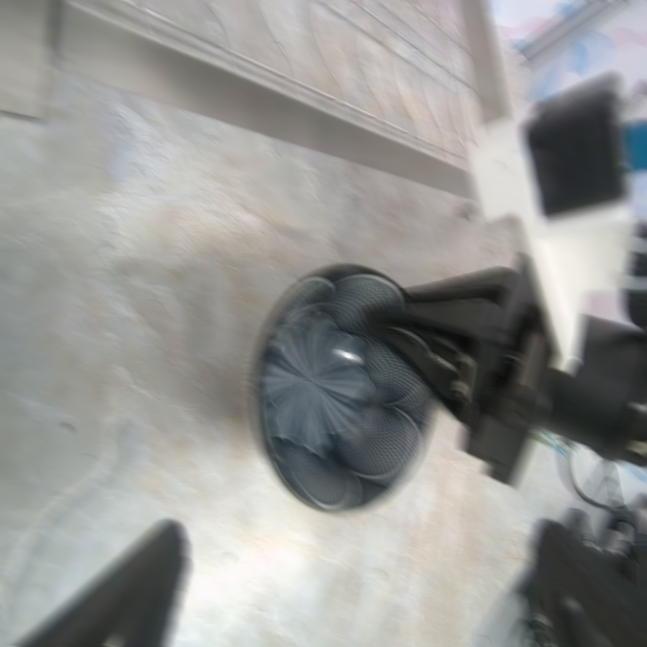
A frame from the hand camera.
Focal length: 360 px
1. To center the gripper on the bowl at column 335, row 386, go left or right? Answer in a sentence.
To bring the tool in line with the bowl at column 335, row 386, nudge it left.
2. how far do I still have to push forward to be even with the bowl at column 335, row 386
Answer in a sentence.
In the gripper's forward direction, the gap from the tips to the bowl at column 335, row 386 measures 10.3cm.
